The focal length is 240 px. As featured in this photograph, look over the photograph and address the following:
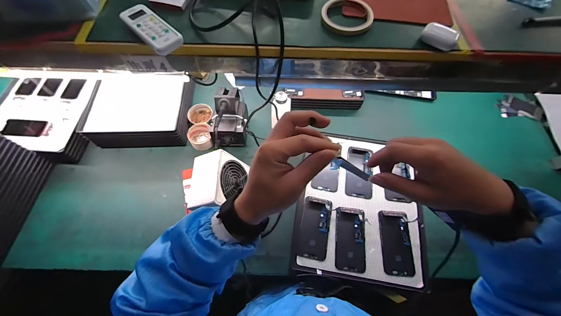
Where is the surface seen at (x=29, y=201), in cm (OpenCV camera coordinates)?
(-76.4, 13.3, 73.3)

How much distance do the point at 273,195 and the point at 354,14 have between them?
39.7cm

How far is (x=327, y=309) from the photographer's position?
413 millimetres

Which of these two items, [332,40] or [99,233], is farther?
[99,233]

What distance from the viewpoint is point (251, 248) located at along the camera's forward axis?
0.976 ft

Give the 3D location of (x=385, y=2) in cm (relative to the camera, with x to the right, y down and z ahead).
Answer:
(20.7, -30.5, 47.4)

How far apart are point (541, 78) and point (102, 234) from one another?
3.760 feet

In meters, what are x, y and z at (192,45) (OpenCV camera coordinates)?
(-0.150, -0.193, 0.412)

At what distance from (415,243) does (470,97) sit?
67.0 centimetres

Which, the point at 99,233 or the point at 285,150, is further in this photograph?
the point at 99,233

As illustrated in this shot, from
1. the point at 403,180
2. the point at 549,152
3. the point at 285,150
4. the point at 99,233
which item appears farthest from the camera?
the point at 549,152

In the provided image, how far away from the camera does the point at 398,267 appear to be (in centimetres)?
55.1

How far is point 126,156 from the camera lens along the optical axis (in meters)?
0.84

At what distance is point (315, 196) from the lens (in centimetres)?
63.4

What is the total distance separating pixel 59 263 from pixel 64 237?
0.235ft

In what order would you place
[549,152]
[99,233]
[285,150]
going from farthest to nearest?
[549,152] → [99,233] → [285,150]

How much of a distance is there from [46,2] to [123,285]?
1.571 ft

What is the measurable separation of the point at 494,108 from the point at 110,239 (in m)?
1.43

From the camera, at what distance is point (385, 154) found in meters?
0.29

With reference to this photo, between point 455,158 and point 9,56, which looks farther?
point 9,56

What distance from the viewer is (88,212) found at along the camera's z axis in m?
0.76

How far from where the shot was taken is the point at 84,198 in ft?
2.52

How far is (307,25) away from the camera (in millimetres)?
438
